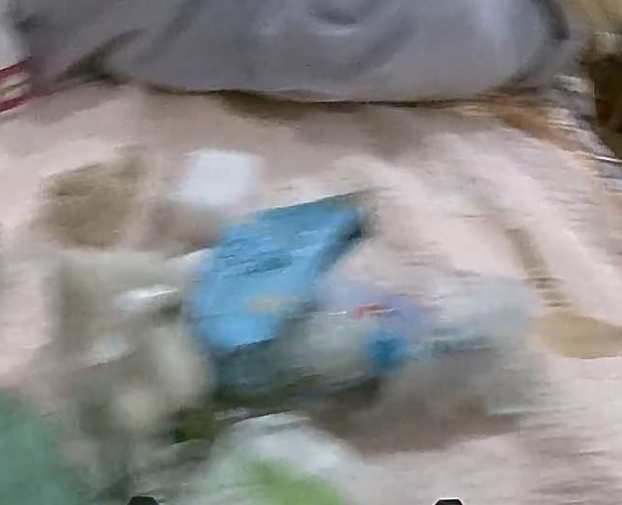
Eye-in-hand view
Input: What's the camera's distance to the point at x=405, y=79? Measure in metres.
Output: 0.405
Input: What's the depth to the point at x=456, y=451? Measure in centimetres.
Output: 23.0
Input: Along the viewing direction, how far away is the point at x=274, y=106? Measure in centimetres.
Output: 44.8
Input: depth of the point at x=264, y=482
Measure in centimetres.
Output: 17.1
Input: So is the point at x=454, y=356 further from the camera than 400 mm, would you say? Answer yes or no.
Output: No.
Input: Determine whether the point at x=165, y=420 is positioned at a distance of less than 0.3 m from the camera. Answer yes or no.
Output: Yes.
